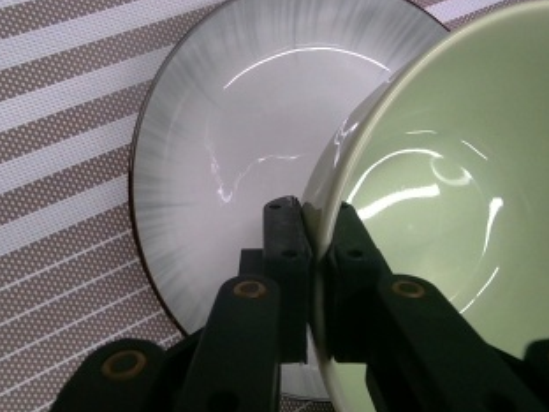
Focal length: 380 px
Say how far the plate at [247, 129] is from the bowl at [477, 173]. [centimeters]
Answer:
10.6
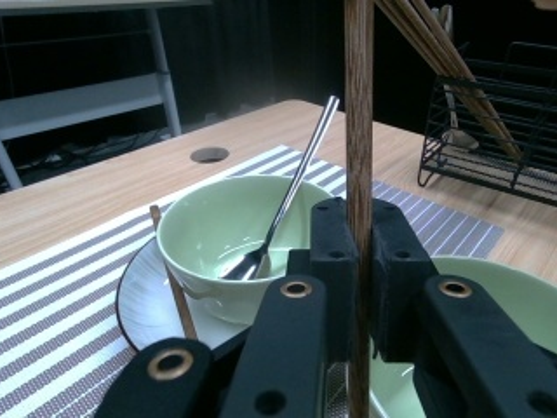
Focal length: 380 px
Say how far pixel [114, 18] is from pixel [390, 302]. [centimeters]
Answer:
207.6
